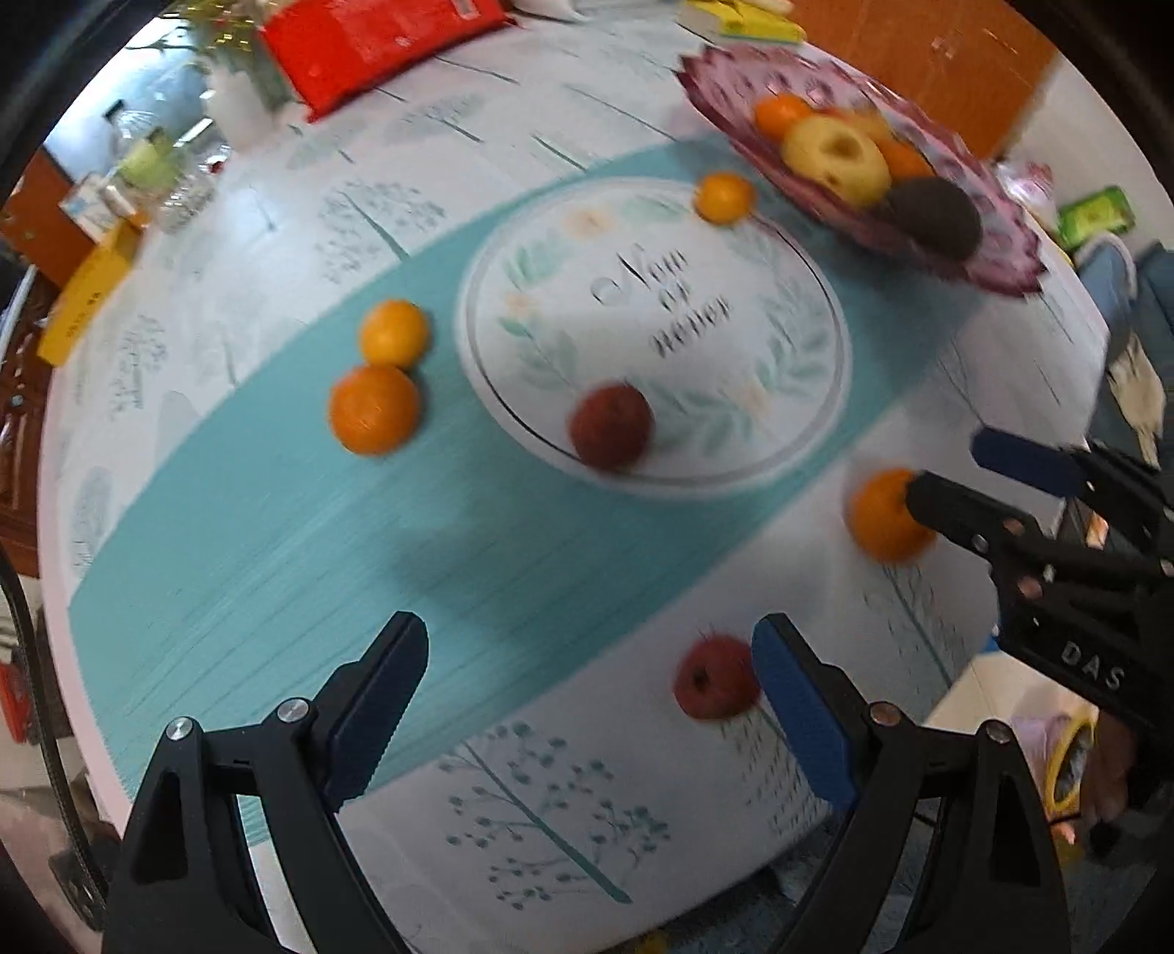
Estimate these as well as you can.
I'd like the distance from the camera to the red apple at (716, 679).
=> 13.9 cm
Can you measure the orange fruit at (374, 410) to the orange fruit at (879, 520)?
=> 20.5 cm
